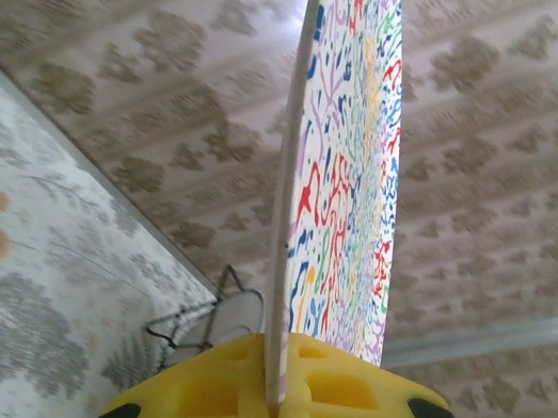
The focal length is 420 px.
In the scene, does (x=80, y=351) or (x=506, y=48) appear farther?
(x=506, y=48)

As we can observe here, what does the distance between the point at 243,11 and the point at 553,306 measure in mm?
859

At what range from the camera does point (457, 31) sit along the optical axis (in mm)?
413

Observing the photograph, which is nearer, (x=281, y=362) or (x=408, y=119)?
(x=281, y=362)

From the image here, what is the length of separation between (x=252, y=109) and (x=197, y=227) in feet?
0.758

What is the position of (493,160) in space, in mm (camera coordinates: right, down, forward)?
(281, -64, 550)

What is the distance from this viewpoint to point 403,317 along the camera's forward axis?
34.86 inches

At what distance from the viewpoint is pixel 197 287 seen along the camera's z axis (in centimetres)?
66.0

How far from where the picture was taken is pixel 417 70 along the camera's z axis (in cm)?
44.5

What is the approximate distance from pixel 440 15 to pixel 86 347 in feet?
1.561

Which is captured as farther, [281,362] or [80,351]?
[80,351]

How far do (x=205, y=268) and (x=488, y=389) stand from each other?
65.5 centimetres

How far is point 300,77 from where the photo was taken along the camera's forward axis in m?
0.081

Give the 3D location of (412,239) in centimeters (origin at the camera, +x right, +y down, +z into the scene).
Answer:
(21.4, 4.9, 67.6)

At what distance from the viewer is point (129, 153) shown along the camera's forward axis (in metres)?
0.513

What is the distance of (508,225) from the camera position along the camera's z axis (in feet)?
2.154

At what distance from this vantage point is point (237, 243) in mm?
666
